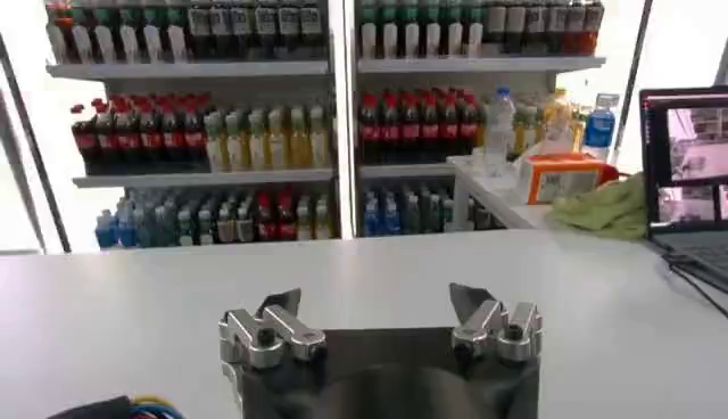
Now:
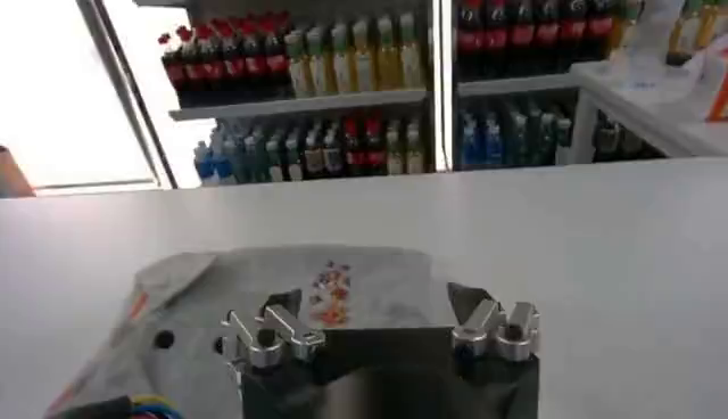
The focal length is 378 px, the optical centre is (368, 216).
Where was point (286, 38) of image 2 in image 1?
[205, 118]
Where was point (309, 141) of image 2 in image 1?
[223, 213]
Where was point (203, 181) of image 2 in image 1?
[103, 250]
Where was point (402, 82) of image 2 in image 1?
[311, 163]
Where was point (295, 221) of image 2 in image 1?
[201, 279]
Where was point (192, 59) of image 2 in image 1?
[106, 130]
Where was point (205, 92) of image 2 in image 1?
[117, 162]
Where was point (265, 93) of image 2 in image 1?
[180, 166]
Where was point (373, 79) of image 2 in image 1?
[286, 159]
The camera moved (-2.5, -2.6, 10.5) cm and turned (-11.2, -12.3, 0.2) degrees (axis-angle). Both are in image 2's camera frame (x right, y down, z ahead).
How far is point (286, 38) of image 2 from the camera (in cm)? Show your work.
Same point in image 1: (205, 118)
Lens distortion: small
Corrected for the turn = (205, 118) rotated by (11.2, 12.3, -0.2) degrees = (286, 44)
Disparity in y = 44 - 38 = 6 px, too small to triangulate
Estimated depth ≈ 117.1 cm
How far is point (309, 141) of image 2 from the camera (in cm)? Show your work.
Same point in image 1: (223, 213)
Lens distortion: small
Corrected for the turn = (223, 213) rotated by (11.2, 12.3, -0.2) degrees = (308, 140)
Disparity in x = 308 - 309 = -1 px, too small to triangulate
Estimated depth ≈ 131.0 cm
